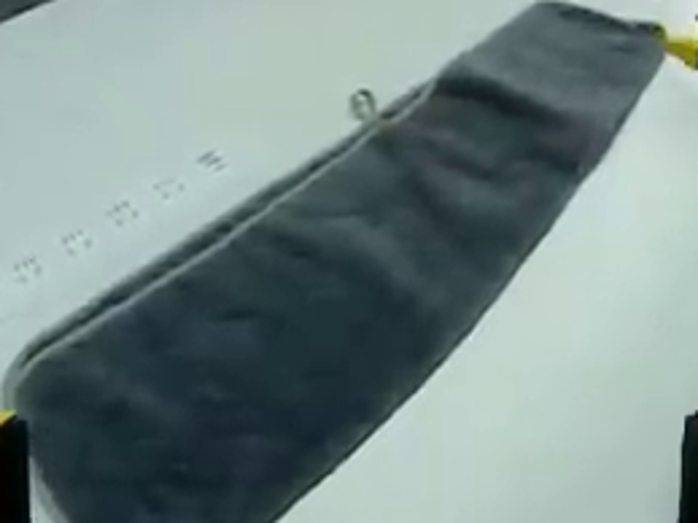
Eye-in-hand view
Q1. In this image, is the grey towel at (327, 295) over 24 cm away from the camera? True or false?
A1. True

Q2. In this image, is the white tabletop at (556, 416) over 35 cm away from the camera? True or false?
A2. False

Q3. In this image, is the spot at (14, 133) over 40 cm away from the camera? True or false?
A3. True

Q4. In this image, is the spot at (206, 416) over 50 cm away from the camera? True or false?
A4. False

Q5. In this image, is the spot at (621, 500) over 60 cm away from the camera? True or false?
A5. False

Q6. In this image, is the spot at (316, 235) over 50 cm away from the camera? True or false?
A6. False

